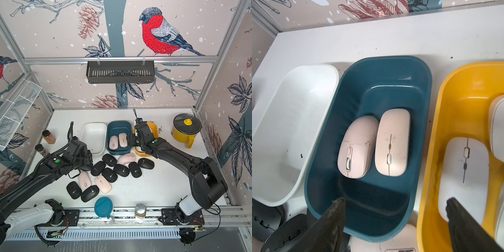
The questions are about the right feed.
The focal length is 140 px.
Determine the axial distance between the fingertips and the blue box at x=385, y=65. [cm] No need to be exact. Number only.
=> 21
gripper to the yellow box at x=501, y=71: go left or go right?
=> right
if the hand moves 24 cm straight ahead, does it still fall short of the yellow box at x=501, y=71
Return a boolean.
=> False
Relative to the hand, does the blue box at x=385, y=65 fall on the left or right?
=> left
